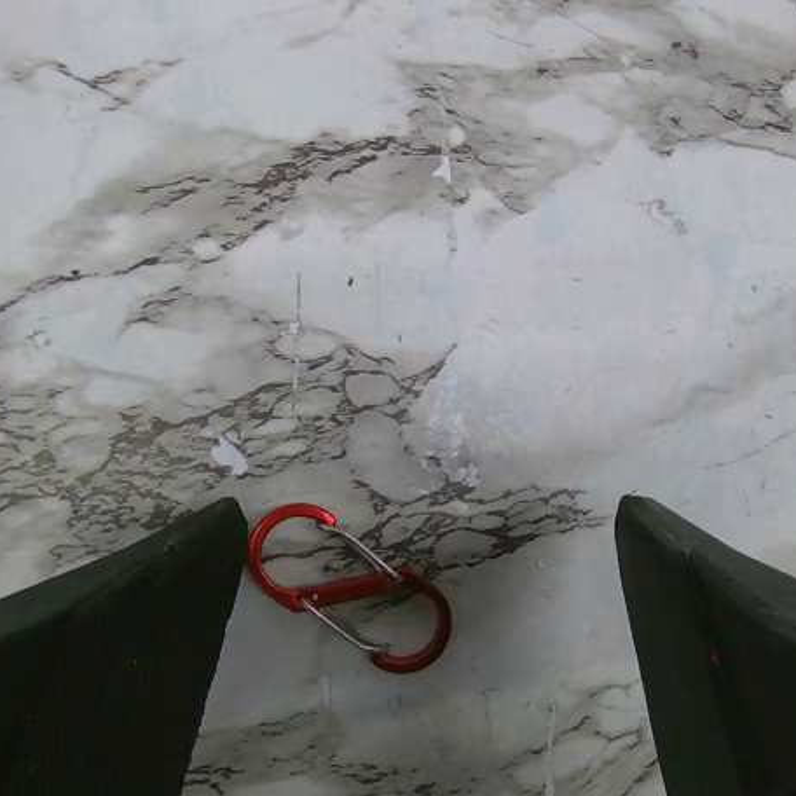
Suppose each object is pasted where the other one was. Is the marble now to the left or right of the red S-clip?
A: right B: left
B: left
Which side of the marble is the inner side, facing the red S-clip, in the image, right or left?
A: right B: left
B: left
